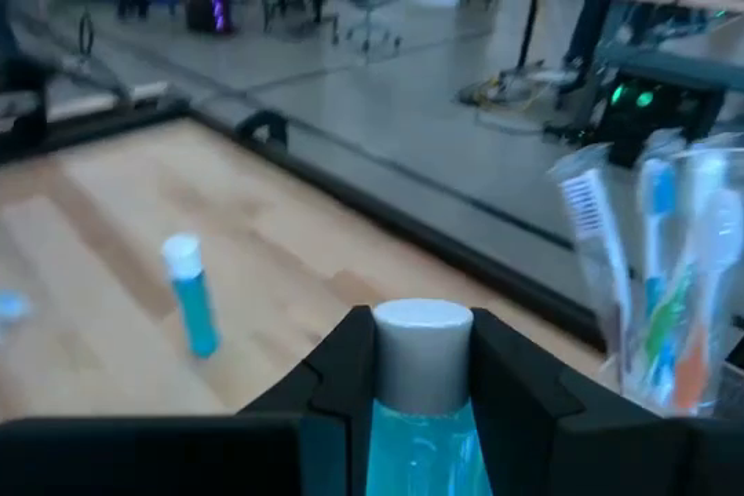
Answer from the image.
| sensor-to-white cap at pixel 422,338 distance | 88 millimeters |
